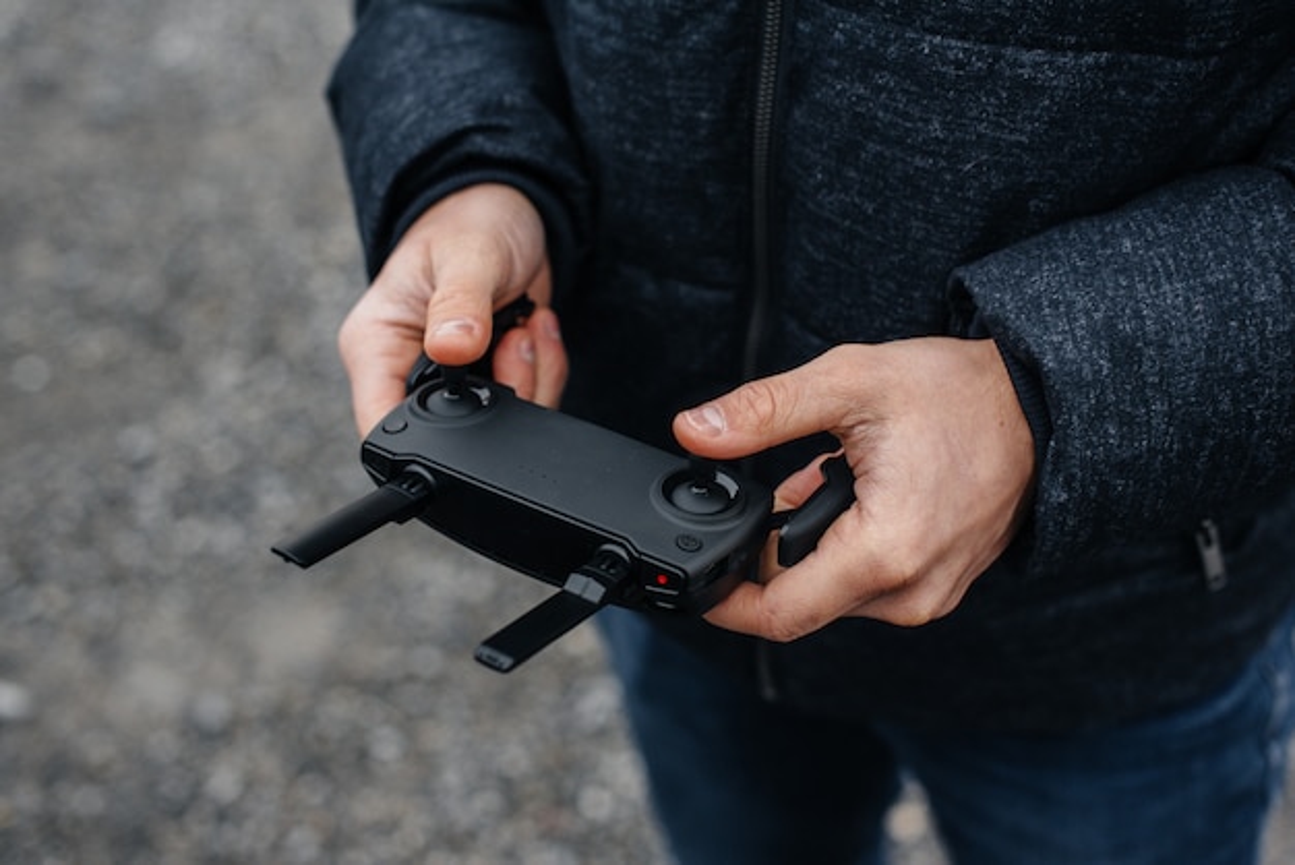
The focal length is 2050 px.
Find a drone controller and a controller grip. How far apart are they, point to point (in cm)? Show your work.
Drone controller: pixel (563, 505), depth ≈ 63.5 cm
Controller grip: pixel (816, 512), depth ≈ 62.8 cm
Difference in the image plane ≈ 7.8 cm
Depth difference = 63.5 - 62.8 = 0.7 cm
Straight-line distance = sqrt(difference in the image plane^2 + depth difference^2) = sqrt(7.8^2 + 0.7^2) = 7.8 cm
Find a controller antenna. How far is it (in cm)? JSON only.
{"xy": [360, 518], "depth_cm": 63.1}
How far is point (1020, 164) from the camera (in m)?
0.647
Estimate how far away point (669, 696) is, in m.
0.888
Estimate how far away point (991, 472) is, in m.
0.632
